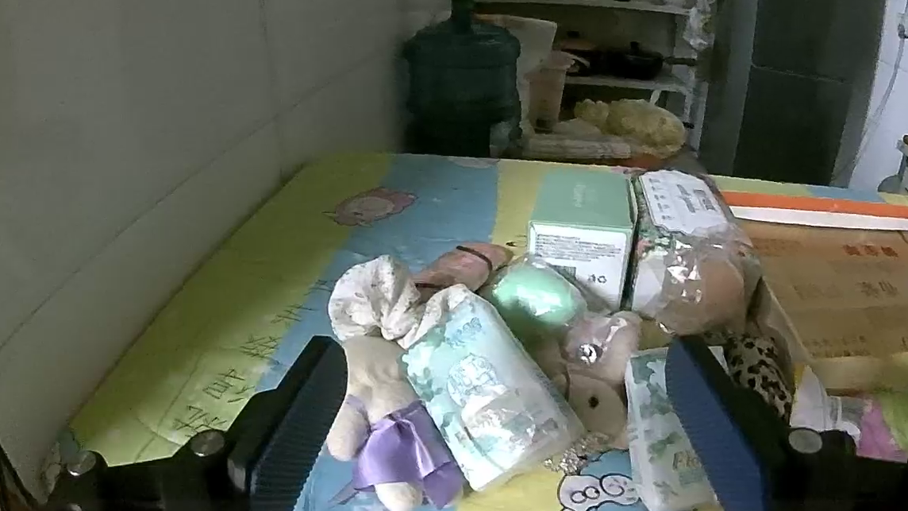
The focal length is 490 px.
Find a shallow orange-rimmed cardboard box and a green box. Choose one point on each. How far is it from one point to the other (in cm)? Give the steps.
Shallow orange-rimmed cardboard box: pixel (868, 291), depth ≈ 32.9 cm
Green box: pixel (582, 218), depth ≈ 30.5 cm
Gap across the image ≈ 26.9 cm
Depth gap = 32.9 − 30.5 = 2.4 cm
Straight-line distance = √(gap across the image² + depth gap²) = √(26.9² + 2.4²) = 27.0 cm
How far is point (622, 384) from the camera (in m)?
0.23
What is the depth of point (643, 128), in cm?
134.7
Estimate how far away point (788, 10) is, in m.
1.65
